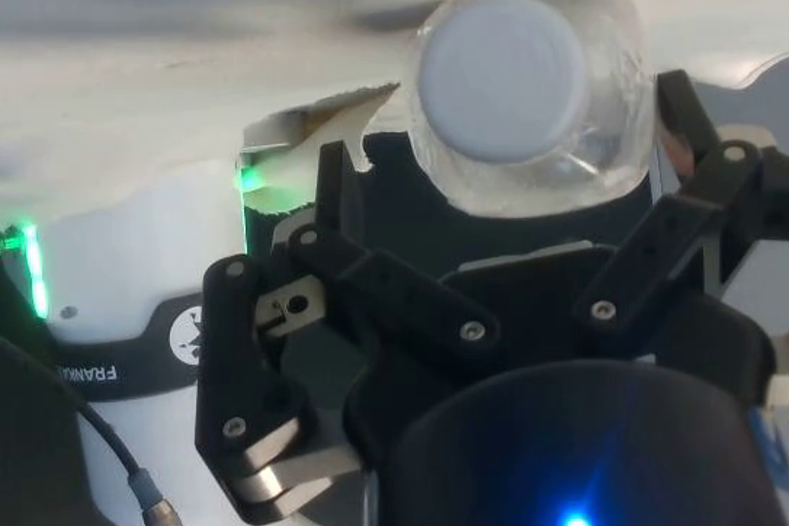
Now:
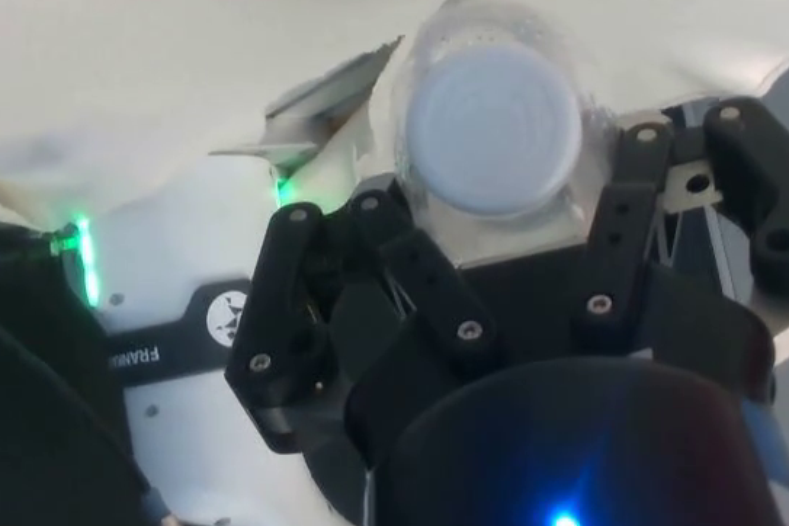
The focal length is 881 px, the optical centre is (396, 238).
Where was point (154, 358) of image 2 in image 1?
[111, 377]
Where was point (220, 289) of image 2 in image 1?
[183, 306]
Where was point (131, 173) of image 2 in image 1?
[88, 188]
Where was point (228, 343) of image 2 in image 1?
[193, 362]
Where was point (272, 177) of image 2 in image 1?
[236, 168]
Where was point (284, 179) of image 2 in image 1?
[248, 166]
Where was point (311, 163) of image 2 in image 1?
[281, 158]
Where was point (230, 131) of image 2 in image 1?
[201, 148]
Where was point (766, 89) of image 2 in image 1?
[749, 82]
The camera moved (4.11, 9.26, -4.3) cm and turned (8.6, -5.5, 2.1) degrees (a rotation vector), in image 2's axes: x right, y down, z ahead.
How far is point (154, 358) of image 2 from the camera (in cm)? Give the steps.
Match in image 1: (111, 377)
Lens distortion: small
Without the rotation = (111, 377) rotated by (-8.6, 5.5, -2.1) degrees = (201, 520)
Shift in y = 520 - 358 = 162 px
Pixels from centre = 520 - 238 = 282 px
Depth = (focal length * move down - pixels from centre * move ahead) / shift = (881 * 9.26 - 282 * (-4.3)) / 162 = (8158.06 - (-1212.6)) / 162 = 9370.66 / 162 = 57.8 cm
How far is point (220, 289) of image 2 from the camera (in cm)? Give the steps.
Match in image 1: (183, 306)
Lens distortion: small
Without the rotation = (183, 306) rotated by (-8.6, 5.5, -2.1) degrees = (272, 445)
Shift in y = 445 - 289 = 156 px
Pixels from centre = 445 - 238 = 207 px
Depth = (focal length * move down - pixels from centre * move ahead) / shift = (881 * 9.26 - 207 * (-4.3)) / 156 = (8158.06 - (-890.1)) / 156 = 9048.16 / 156 = 58.0 cm
